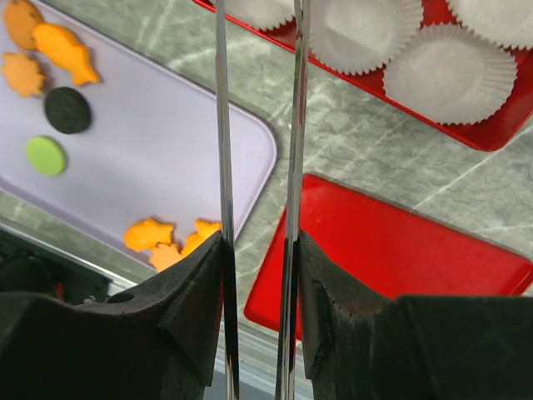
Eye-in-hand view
- Do you know how wide the black cookie is?
- Around 0.047 meters.
- What distance is there between the black cookie @ [67, 110] and the tray @ [489, 135]?
- Around 0.373 meters.
- Estimate the distance between the camera and the black cookie.
- Around 0.322 meters.
